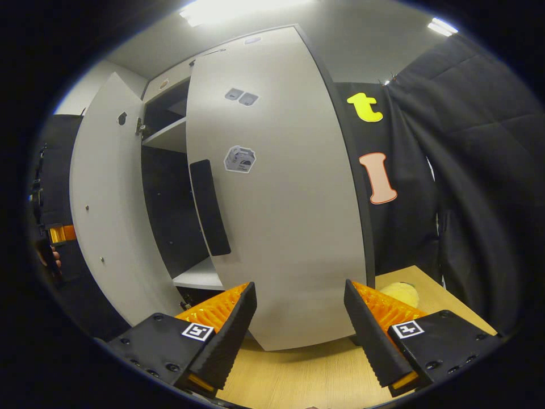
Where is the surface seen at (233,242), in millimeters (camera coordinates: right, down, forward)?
(-62, 67, 277)

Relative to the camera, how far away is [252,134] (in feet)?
0.849

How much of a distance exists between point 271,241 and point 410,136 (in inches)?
42.74

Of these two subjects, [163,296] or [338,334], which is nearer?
[338,334]

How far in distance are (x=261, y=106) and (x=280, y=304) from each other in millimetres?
383

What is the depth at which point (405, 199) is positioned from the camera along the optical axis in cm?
79.7

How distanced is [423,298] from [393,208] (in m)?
0.583

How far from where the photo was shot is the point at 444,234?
2.067 ft

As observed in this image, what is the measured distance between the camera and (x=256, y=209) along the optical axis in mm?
271

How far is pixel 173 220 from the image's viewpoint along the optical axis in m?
0.505

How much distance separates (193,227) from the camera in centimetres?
59.9

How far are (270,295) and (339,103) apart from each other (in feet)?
1.293

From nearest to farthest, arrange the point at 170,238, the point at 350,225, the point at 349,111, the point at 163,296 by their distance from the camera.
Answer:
the point at 350,225 < the point at 163,296 < the point at 170,238 < the point at 349,111

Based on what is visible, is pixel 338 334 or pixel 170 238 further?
pixel 170 238

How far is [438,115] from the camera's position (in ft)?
1.644

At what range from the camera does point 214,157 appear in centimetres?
26.4

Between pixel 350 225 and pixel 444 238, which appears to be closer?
pixel 350 225

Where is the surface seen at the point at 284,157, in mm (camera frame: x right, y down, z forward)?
(16, -78, 261)

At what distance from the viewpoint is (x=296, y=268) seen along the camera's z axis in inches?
10.88

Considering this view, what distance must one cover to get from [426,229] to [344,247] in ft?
2.781

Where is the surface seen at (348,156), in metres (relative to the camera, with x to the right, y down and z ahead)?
(0.117, -0.086, 0.257)

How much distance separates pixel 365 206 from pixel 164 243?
1.664 ft

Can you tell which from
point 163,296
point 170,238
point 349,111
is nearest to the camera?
point 163,296
